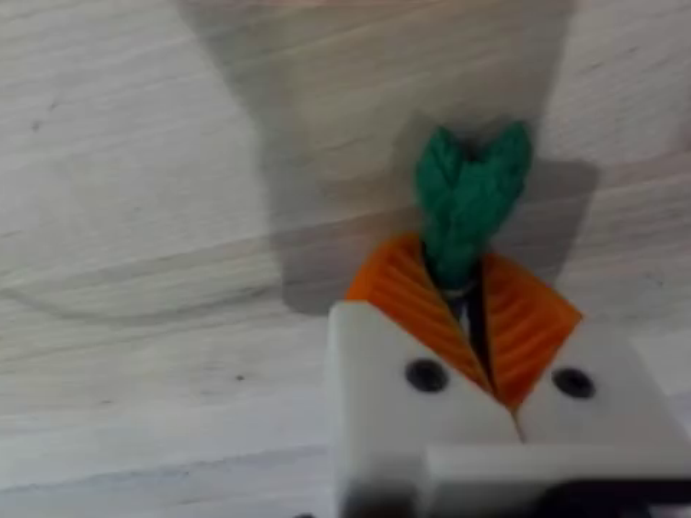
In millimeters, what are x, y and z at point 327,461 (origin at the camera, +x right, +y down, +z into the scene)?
(-9, 99, 256)

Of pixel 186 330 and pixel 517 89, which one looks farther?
pixel 186 330

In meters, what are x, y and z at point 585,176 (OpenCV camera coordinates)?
(0.079, -0.028, 0.181)

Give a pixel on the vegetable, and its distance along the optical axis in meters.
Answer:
[470, 194], 0.176 meters

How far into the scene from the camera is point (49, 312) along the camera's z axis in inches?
7.83

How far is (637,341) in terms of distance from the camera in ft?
0.736

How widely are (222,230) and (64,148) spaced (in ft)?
0.185

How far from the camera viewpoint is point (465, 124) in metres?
0.166

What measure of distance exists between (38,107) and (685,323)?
0.818 ft

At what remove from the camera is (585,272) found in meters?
0.203

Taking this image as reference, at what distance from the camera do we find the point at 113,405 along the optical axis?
226mm

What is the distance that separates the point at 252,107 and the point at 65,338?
125 mm

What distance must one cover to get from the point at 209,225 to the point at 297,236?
3.1 centimetres

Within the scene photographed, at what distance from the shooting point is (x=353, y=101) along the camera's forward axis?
159 millimetres

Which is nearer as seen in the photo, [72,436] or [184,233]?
[184,233]

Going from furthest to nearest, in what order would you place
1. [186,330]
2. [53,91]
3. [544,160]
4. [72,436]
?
1. [72,436]
2. [186,330]
3. [544,160]
4. [53,91]

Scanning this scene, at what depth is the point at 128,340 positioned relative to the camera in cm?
20.8

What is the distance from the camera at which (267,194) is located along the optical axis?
177 millimetres
